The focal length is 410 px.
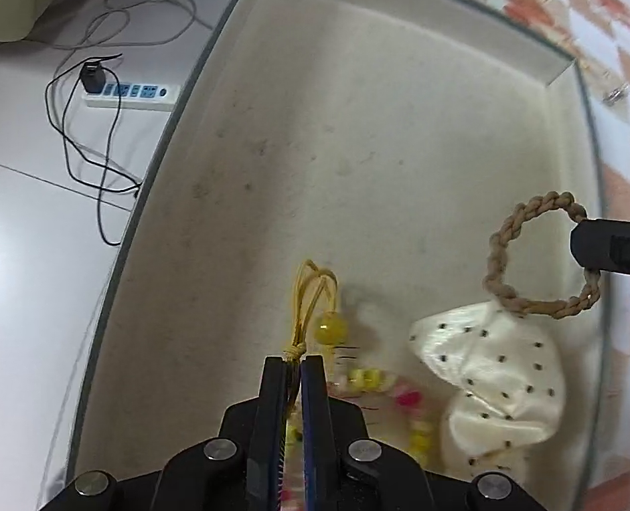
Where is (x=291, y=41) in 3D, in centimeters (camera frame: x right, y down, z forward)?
(-1.3, -13.3, 23.1)

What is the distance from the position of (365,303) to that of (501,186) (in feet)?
0.385

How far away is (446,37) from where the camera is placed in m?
0.242

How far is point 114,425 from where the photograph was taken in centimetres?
15.0

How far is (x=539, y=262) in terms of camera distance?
161mm

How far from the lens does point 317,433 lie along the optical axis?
85mm

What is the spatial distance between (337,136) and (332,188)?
32 mm

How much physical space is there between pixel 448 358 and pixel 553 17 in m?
0.372

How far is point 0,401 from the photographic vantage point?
1.992ft

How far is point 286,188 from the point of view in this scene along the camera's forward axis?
0.667 feet

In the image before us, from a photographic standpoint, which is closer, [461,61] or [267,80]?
[267,80]

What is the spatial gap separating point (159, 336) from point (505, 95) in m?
0.267

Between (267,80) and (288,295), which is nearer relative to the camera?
(288,295)

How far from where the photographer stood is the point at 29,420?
0.614m

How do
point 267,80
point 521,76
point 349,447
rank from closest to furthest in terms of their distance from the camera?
point 349,447, point 267,80, point 521,76

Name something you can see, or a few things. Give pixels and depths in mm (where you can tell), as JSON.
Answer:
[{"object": "cream polka-dot hair bow", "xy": [489, 388], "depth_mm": 141}, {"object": "power strip", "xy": [134, 95], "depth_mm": 786}, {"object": "brown braided ring bracelet", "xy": [539, 264]}, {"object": "yellow cord bracelet", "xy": [310, 302]}, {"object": "shallow cream-lined box", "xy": [359, 127], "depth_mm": 222}]

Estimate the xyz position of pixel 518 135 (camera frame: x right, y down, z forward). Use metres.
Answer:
(0.138, -0.081, 0.248)

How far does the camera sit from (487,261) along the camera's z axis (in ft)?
0.704
